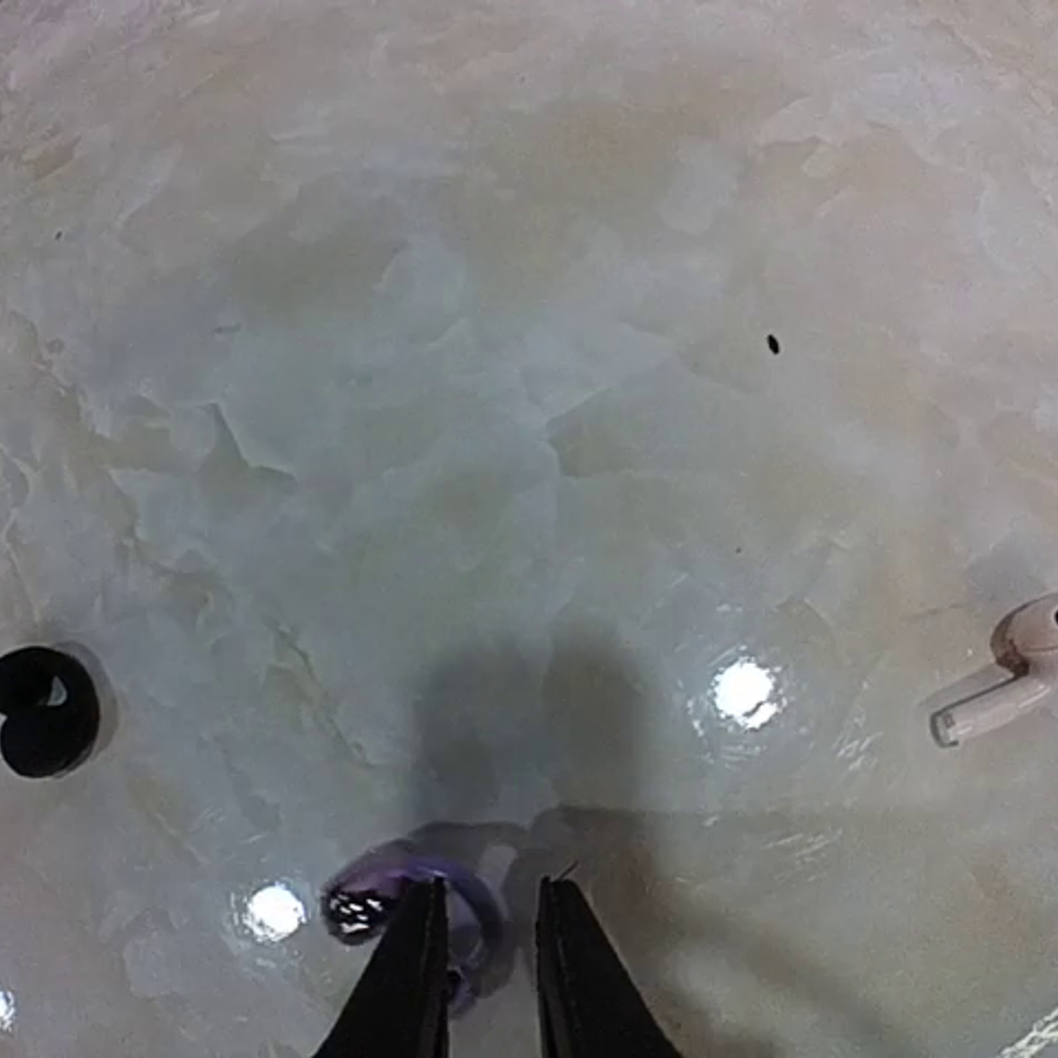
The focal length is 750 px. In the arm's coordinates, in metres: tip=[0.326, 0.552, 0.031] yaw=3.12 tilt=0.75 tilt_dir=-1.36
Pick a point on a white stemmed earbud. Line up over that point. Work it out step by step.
White stemmed earbud: pixel (1054, 627)
Spot straight below the gripper: (513, 889)
Gap right in the picture: about 0.085 m
Gap up in the picture: about 0.033 m
Picture right, in the arm's axes = (cos(yaw), sin(yaw)) = (cos(3.12), sin(3.12)) = (-1.000, 0.022)
Picture up, in the arm's axes = (-sin(yaw), cos(yaw)) = (-0.022, -1.000)
Move = gap right * picture right + gap up * picture up = 0.085 * (-1.000, 0.022) + 0.033 * (-0.022, -1.000) = (-0.086, -0.031) m
Target = tip + move = (0.326, 0.552) + (-0.086, -0.031) = (0.240, 0.521) m
Length of the move = sqrt((-0.086)^2 + (-0.031)^2) = 0.091 m
Lined up already (within 0.02 m)? 0.091 >= 0.02, so no
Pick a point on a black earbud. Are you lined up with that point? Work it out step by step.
Black earbud: pixel (40, 688)
Spot straight below the gripper: (513, 889)
Gap right in the picture: about -0.094 m
Gap up in the picture: about 0.031 m
Picture right, in the arm's axes = (cos(yaw), sin(yaw)) = (cos(3.12), sin(3.12)) = (-1.000, 0.022)
Picture up, in the arm's axes = (-sin(yaw), cos(yaw)) = (-0.022, -1.000)
Move = gap right * picture right + gap up * picture up = -0.094 * (-1.000, 0.022) + 0.031 * (-0.022, -1.000) = (0.093, -0.033) m
Target = tip + move = (0.326, 0.552) + (0.093, -0.033) = (0.419, 0.519) m
Length of the move = sqrt(0.093^2 + (-0.033)^2) = 0.099 m
Lined up (within 0.02 m)? 0.099 >= 0.02, so no
